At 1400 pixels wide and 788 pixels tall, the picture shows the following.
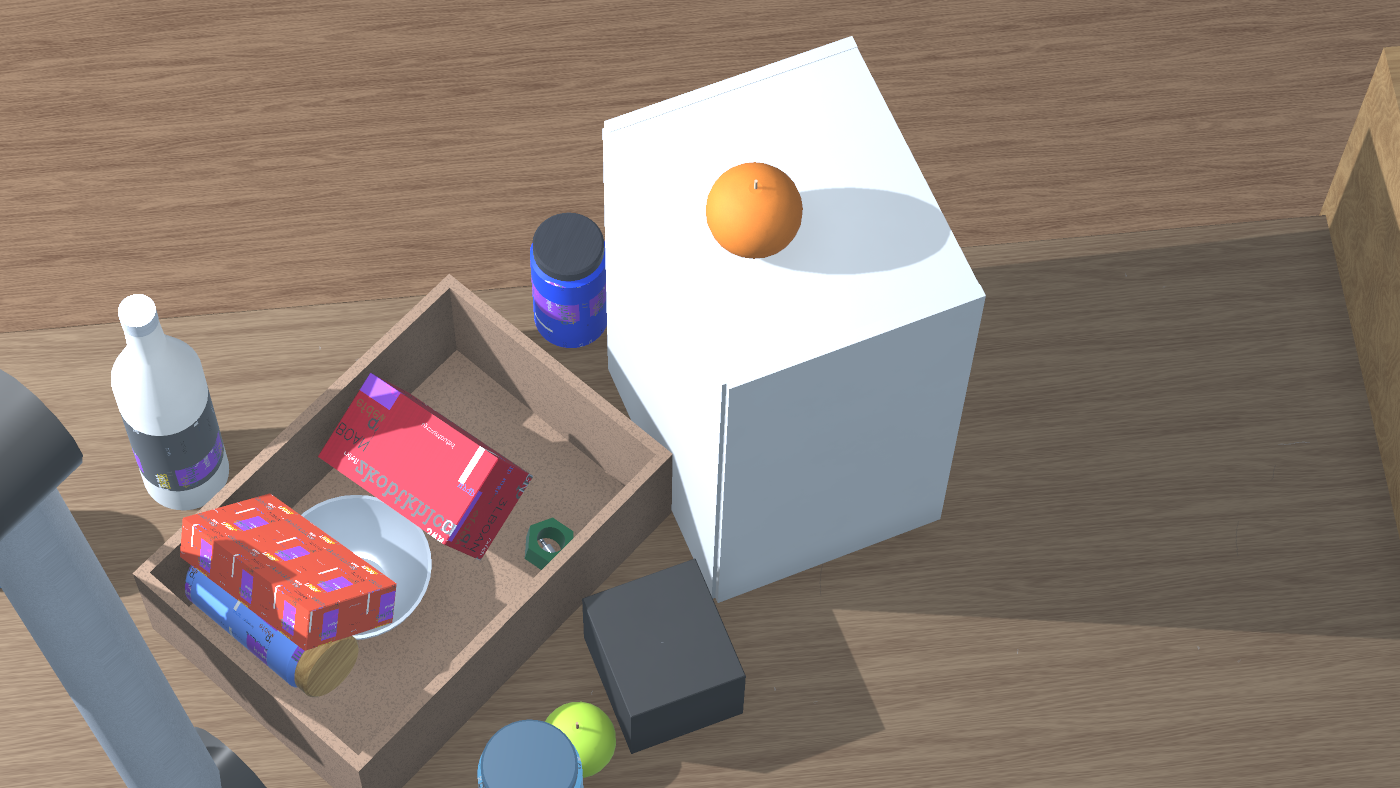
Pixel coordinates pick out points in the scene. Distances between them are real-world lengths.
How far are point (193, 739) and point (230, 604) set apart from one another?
0.200 metres

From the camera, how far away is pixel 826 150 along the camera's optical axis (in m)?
2.455

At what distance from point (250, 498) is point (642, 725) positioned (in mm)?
387

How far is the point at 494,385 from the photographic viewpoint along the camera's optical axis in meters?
2.817

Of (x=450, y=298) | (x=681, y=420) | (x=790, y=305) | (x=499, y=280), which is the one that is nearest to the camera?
(x=790, y=305)

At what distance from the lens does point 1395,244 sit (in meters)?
2.698

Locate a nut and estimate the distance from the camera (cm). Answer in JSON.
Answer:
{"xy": [542, 532], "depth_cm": 272.9}

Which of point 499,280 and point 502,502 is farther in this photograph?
point 499,280

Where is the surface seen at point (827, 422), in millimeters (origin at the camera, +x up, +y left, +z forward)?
(-23, -101, 2487)

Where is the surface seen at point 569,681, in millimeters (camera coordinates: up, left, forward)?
(-246, 112, 2695)

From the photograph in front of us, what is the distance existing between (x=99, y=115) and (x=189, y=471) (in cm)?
131.9

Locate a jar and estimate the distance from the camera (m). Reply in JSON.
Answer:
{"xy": [569, 280], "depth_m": 2.724}

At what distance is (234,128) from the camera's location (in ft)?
12.810

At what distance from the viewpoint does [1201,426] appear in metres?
2.813

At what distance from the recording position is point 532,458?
2785 millimetres

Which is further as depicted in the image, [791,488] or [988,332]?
[988,332]

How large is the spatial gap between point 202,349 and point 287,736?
1.303ft

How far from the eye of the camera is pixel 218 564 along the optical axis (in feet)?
8.459

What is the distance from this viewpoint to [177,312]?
3788mm
